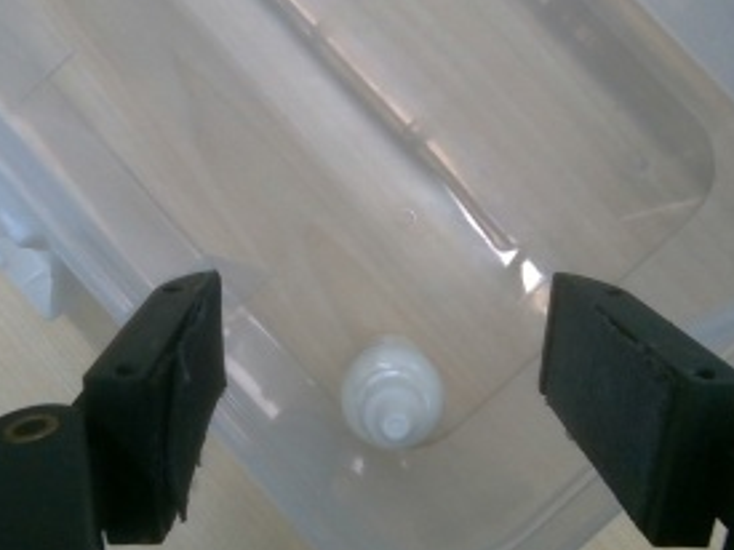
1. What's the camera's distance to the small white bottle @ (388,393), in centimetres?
about 22.6 centimetres
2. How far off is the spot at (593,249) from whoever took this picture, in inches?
about 9.0 inches
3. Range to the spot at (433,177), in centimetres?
about 22.9 centimetres
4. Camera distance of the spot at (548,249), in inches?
about 9.0 inches
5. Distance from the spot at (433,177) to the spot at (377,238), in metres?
about 0.032 metres
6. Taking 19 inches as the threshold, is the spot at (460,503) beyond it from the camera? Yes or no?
no
